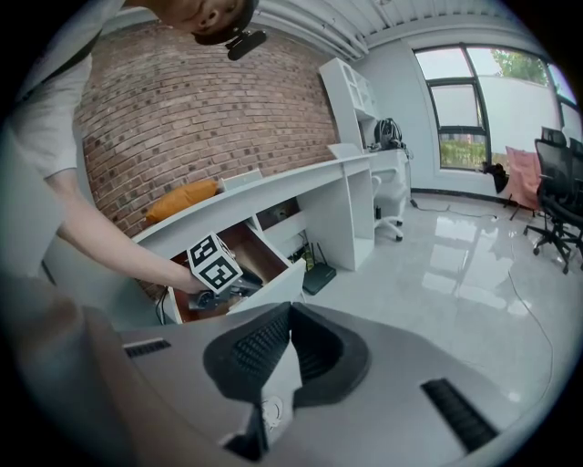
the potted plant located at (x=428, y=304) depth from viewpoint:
No potted plant visible.
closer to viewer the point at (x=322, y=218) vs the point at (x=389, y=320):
The point at (x=389, y=320).
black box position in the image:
(x=320, y=277)
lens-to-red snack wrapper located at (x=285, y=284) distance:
Not in view.
